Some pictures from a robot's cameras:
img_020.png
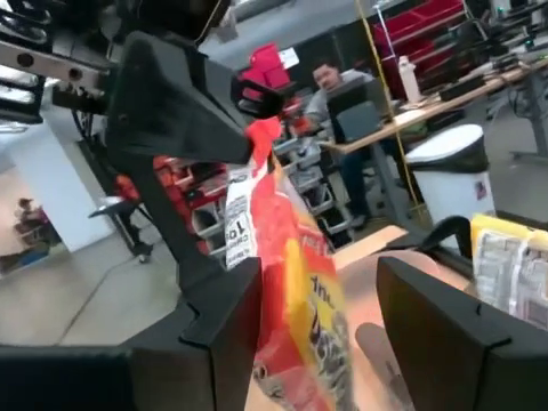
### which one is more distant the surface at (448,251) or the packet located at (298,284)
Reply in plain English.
I think the surface at (448,251).

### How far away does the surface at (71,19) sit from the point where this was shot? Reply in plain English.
Maybe 18.2 centimeters.

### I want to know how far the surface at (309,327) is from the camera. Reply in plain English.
Close to 10.0 centimeters.

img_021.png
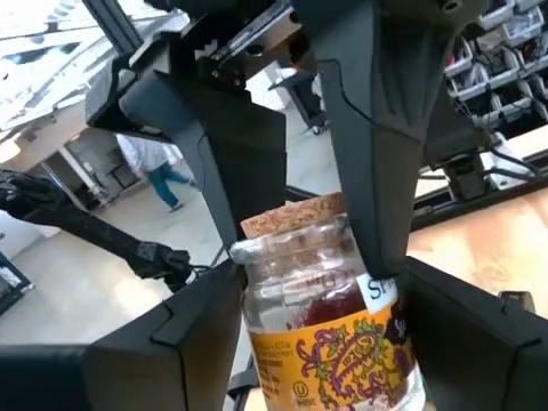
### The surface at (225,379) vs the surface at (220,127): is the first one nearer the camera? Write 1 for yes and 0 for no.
1

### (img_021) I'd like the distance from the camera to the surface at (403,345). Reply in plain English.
8.8 centimeters, roughly.

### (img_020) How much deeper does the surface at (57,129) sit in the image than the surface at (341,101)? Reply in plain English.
The surface at (57,129) sits 251.8 centimeters further back.

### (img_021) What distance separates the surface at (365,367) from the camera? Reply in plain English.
8.2 centimeters.

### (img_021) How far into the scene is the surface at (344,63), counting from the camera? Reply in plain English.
Its depth is about 8.4 centimeters.

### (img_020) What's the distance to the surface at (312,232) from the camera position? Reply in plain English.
I'd estimate 12.8 centimeters.

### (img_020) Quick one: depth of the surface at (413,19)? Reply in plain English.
460.3 centimeters or so.

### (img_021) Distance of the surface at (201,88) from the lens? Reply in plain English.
13.0 centimeters, roughly.

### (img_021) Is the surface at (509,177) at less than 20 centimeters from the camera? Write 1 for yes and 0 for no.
0

